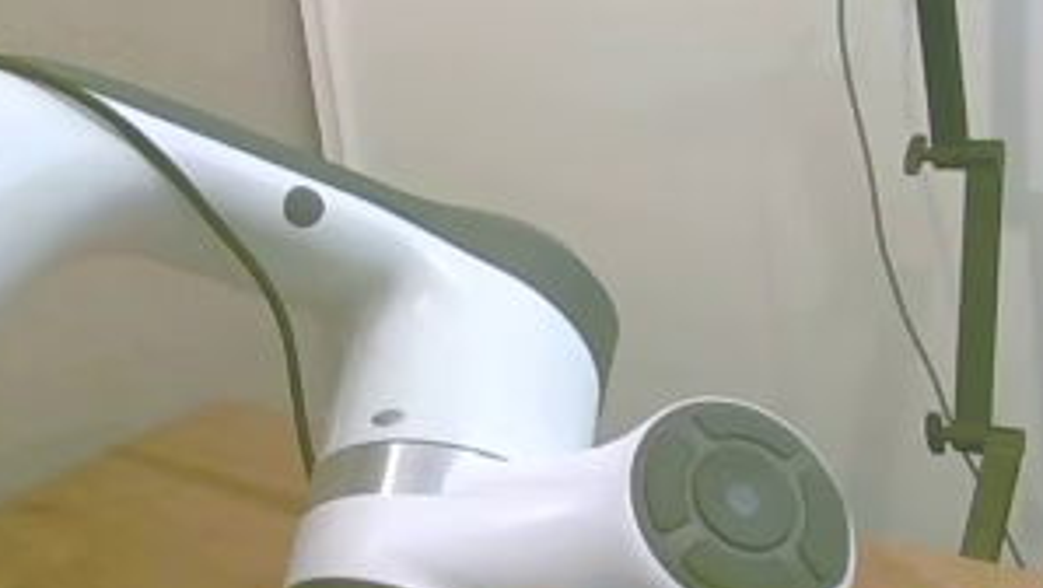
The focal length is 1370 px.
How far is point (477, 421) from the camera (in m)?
0.444
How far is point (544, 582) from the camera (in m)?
0.406
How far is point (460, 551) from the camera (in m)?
0.414
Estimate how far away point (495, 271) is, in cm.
47.9
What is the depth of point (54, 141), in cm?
40.2
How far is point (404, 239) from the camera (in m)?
0.477
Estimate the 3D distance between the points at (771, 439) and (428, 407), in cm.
10.9
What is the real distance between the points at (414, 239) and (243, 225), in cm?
6.1
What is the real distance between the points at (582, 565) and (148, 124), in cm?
19.1
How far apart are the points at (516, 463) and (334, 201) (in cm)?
11.0
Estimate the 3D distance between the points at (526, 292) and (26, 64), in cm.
18.3
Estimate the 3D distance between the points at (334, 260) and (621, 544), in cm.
14.4
